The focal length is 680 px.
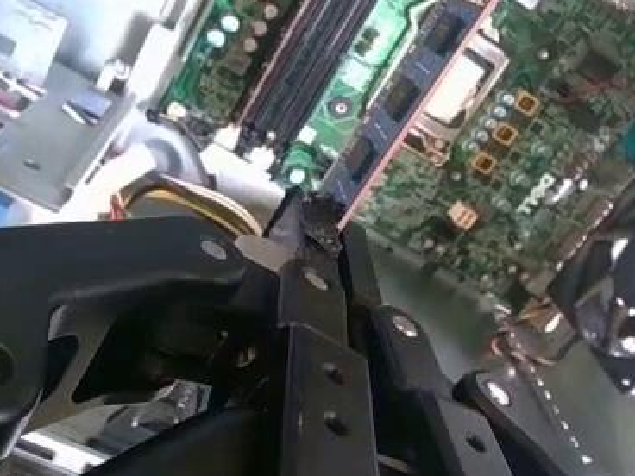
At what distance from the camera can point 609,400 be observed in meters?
0.312

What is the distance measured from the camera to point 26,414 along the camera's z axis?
0.066 m

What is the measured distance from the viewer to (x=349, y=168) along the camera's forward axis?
165 millimetres

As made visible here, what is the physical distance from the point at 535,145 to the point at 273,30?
0.506 ft

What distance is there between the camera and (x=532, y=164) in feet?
1.258

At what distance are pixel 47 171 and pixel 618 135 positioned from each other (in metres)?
0.297

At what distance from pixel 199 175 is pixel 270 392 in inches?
11.87

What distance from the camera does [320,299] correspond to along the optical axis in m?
0.117

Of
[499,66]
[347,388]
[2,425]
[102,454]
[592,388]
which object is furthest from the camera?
[499,66]

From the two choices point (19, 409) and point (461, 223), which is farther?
point (461, 223)

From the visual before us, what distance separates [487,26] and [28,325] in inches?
12.43

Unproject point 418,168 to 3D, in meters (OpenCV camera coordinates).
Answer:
(0.055, -0.038, 0.378)

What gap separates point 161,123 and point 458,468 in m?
0.313

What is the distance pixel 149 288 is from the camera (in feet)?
0.316

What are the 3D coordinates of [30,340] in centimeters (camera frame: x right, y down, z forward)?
(-3.1, 1.1, 7.3)

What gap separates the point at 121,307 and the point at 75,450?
188 mm

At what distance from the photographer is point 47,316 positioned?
0.255 ft

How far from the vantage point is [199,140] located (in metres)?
0.361

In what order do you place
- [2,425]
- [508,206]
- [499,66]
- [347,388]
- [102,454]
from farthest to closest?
[508,206] > [499,66] > [102,454] > [347,388] > [2,425]

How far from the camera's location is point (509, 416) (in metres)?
0.110

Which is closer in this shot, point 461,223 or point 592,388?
point 592,388

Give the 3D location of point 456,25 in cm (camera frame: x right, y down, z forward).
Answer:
(3.1, -4.7, 15.4)
